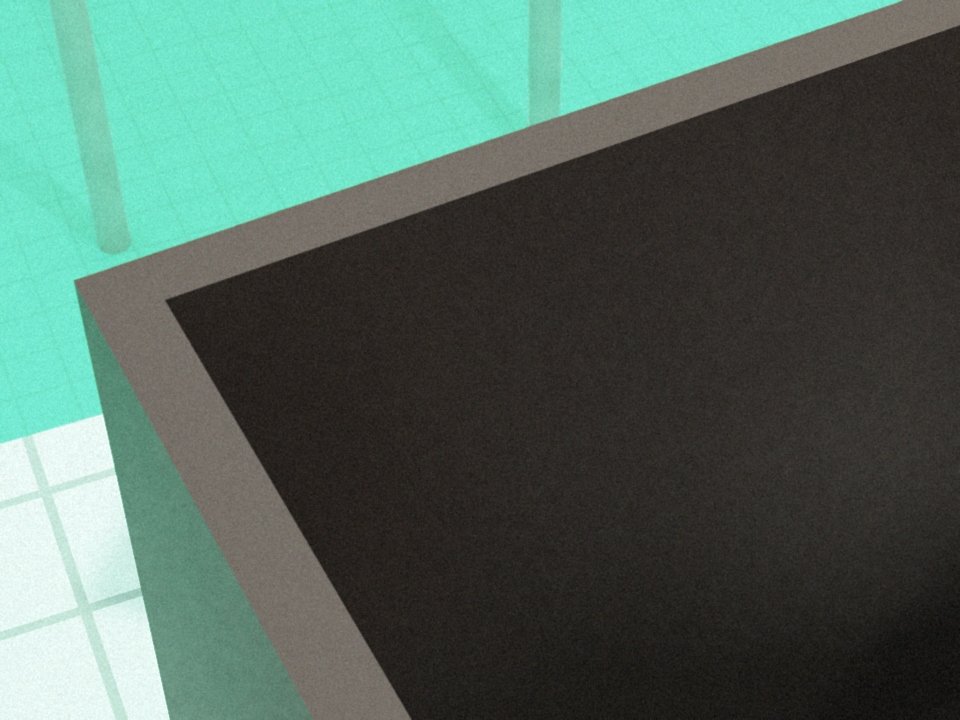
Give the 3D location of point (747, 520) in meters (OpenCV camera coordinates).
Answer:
(0.054, 0.032, 0.404)

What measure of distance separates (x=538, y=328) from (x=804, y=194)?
5.2cm

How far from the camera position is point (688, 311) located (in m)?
0.35

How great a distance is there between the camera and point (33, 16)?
194.1 centimetres

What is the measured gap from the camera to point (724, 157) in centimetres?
33.0

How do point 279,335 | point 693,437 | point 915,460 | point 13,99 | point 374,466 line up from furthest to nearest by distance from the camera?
point 13,99 → point 915,460 → point 693,437 → point 374,466 → point 279,335

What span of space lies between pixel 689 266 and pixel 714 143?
2.6cm

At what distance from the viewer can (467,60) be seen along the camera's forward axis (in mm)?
1878

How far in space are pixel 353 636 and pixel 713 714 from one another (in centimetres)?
21.6

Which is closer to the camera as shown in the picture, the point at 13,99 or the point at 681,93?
the point at 681,93

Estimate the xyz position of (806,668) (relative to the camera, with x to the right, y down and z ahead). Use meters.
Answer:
(0.074, 0.070, 0.455)

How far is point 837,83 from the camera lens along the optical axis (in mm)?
331

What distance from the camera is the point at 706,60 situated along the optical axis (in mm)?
1872

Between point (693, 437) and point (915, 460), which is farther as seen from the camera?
point (915, 460)

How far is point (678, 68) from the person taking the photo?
1.86m

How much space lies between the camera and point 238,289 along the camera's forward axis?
29.8cm

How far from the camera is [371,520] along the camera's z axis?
347mm

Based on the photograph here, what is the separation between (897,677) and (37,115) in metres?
1.47

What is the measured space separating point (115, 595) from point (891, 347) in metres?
0.24

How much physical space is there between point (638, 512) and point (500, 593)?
0.100ft

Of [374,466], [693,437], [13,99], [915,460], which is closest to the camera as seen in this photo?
[374,466]

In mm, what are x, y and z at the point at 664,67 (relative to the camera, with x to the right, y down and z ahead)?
(171, -271, 1865)
